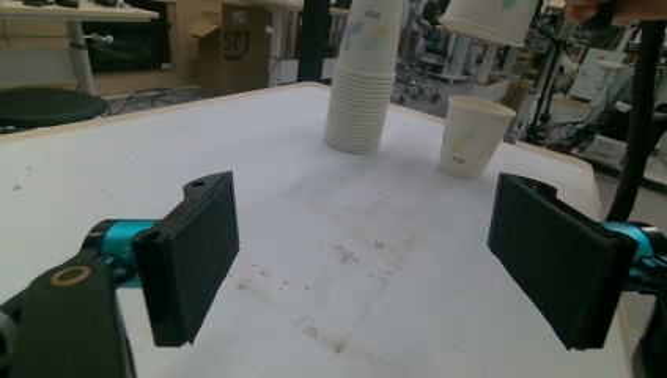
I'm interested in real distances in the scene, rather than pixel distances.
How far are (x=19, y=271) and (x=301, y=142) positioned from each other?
28.9 cm

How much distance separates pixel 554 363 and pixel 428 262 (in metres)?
0.09

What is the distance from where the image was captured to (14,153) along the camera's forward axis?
1.004 ft

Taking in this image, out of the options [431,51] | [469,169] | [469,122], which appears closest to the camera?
[469,122]

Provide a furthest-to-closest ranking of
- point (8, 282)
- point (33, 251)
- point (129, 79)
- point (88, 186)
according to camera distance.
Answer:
point (129, 79) → point (88, 186) → point (33, 251) → point (8, 282)

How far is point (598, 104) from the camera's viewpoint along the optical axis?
2.63 meters

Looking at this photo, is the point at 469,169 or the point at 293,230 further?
the point at 469,169

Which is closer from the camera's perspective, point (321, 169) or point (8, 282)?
point (8, 282)

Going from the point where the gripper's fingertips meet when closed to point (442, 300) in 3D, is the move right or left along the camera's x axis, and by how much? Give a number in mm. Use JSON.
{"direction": "right", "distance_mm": 62}

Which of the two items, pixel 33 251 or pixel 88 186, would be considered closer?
pixel 33 251

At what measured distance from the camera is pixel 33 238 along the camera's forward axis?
219mm

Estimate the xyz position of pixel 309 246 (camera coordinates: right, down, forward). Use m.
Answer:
(-0.018, 0.042, 0.251)

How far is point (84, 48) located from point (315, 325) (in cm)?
197.6

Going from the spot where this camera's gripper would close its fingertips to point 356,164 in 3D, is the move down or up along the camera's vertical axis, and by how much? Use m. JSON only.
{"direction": "up", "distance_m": 0.035}

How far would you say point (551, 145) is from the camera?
2.63 m

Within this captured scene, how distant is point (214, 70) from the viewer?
2482 mm

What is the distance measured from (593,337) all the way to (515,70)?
4.20 meters

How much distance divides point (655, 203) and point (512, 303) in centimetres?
268.1

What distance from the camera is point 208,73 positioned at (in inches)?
100.76

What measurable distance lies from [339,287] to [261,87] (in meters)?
2.69

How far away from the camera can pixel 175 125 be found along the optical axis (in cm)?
41.7

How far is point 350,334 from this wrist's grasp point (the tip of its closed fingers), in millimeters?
106

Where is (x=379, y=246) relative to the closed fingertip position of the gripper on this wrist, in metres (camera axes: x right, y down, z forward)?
(0.026, 0.037, 0.150)

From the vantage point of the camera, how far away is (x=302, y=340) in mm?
182

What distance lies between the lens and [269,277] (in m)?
0.22

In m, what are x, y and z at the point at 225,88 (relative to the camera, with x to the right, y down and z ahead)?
(-0.799, -0.737, 2.519)

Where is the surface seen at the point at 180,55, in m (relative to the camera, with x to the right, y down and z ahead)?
(-1.183, -1.021, 2.613)
